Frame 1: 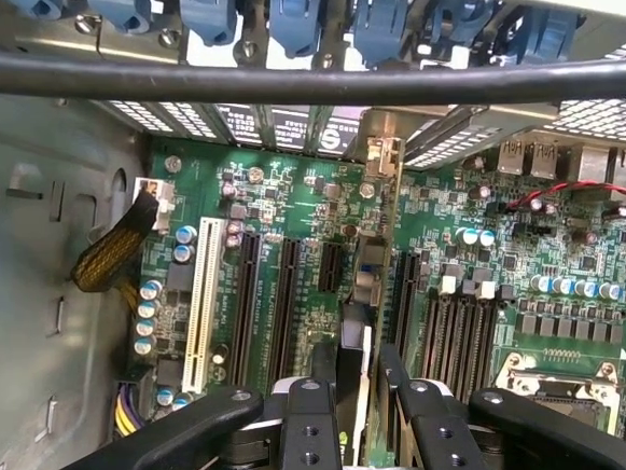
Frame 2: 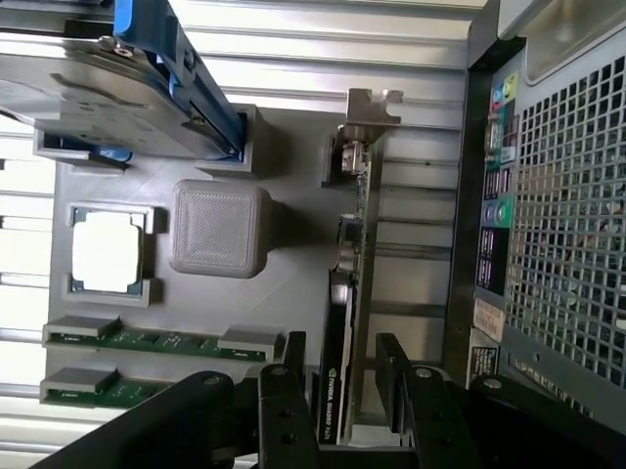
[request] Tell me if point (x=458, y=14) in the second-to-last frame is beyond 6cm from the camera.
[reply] Yes.
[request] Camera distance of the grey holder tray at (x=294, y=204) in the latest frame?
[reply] 25.6cm.
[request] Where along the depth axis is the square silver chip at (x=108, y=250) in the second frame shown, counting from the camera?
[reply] 24.6cm.
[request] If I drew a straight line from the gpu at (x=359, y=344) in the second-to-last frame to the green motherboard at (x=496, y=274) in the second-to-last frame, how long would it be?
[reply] 12.1cm.
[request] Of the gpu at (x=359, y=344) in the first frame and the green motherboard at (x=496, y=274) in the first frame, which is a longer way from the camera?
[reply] The green motherboard.
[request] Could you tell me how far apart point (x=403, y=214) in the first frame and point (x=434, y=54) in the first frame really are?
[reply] 11.9cm.
